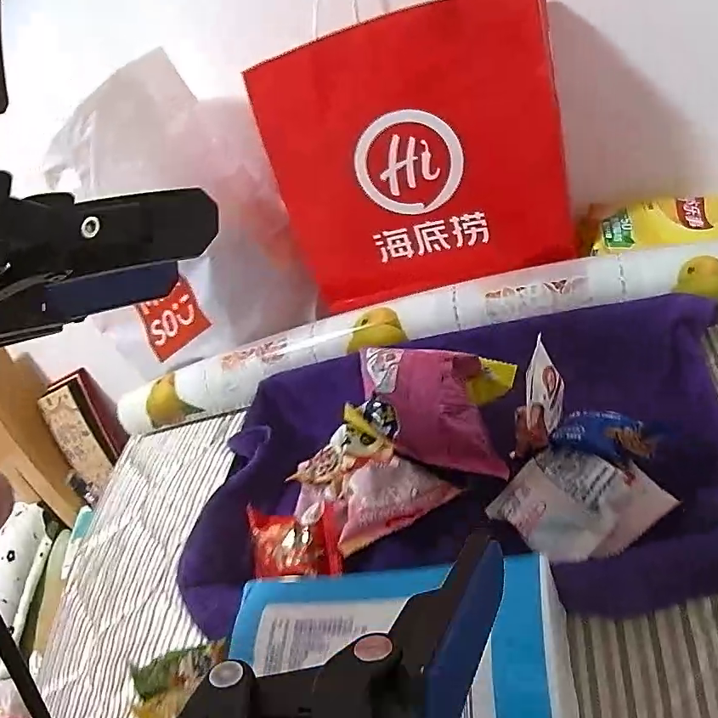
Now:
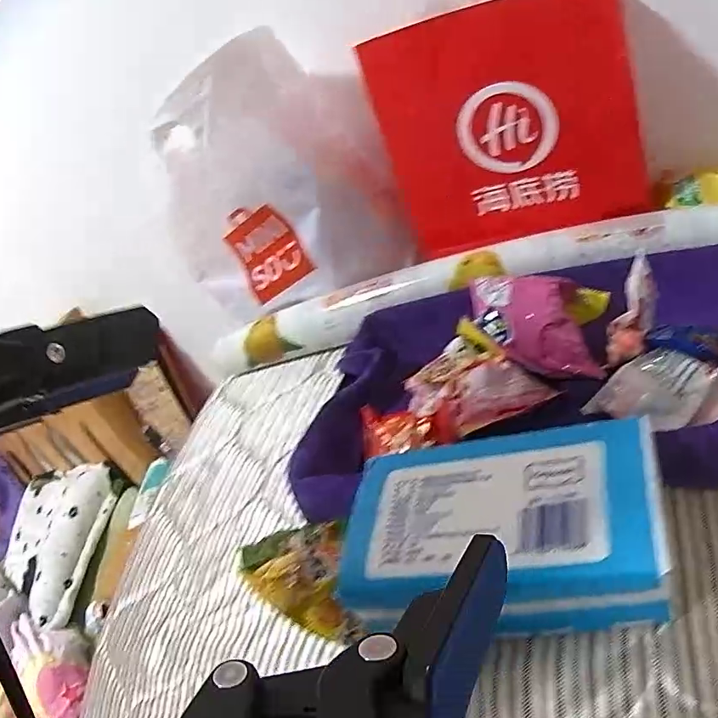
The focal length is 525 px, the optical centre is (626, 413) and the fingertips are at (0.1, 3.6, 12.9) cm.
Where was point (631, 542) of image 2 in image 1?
out of view
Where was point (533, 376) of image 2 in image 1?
[428, 471]
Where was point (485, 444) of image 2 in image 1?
[359, 583]
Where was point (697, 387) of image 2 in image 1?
[614, 498]
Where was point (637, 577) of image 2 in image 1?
out of view
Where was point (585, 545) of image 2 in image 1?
out of view
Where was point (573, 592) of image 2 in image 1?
out of view
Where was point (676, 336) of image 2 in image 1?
[589, 434]
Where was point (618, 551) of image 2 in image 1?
out of view
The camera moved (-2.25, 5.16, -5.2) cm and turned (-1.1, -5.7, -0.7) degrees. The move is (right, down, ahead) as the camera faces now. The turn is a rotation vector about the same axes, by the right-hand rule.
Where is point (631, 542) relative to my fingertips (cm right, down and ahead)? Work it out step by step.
Match in image 1: out of view, so can't triangulate
Depth ≈ 20.8 cm
Right of the camera = (x - centre x) × depth / focal length = (631 - 626) × 20.8 / 525 = 0.2 cm
Down from the camera = (y - centre y) × depth / focal length = (542 - 413) × 20.8 / 525 = 5.1 cm
Offset = (right, down, depth) - fingertips = (0.2, 5.1, 20.8) - (0.1, 3.6, 12.9) = (0.1, 1.5, 7.9) cm
Between the fingers? no
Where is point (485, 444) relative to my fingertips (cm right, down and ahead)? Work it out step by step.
Match in image 1: (359, 583)
Lens distortion: too large to triangulate
Depth ≈ 25.7 cm
Right of the camera ≈ -7.1 cm
Down from the camera ≈ 1.6 cm
Offset = (right, down, depth) - fingertips = (-7.1, 1.6, 25.7) - (0.1, 3.6, 12.9) = (-7.2, -2.0, 12.8) cm
Between the fingers? no
